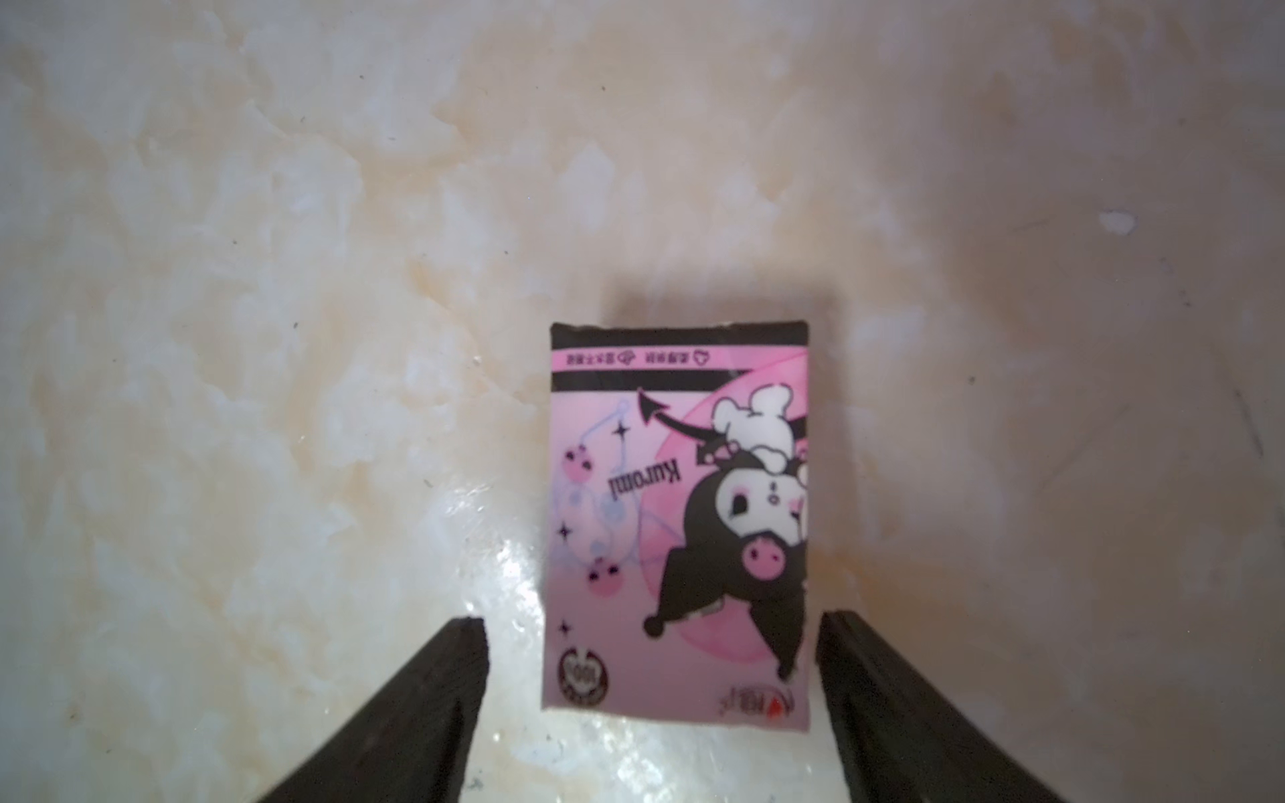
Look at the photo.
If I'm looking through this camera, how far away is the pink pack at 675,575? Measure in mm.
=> 85 millimetres
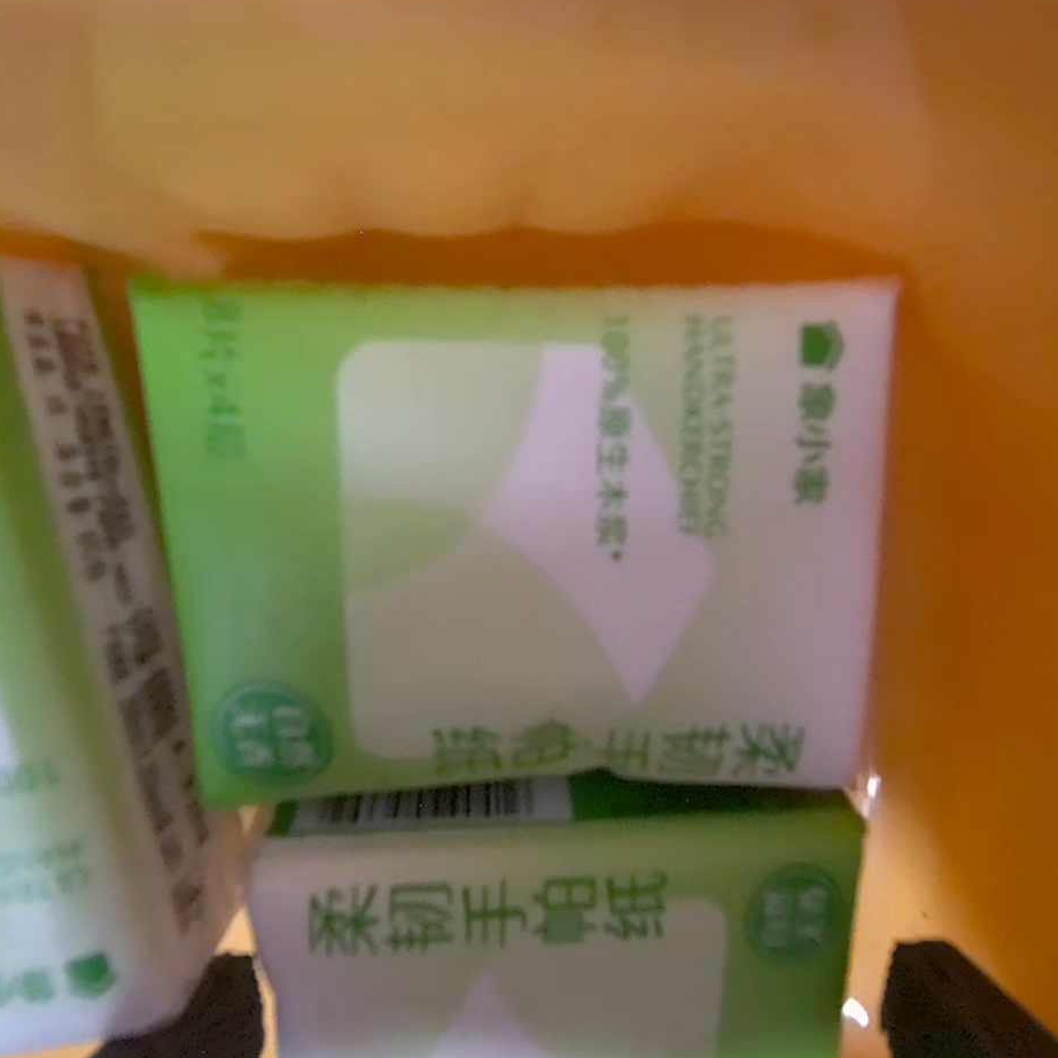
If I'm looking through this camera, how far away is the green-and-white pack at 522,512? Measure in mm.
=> 79 millimetres
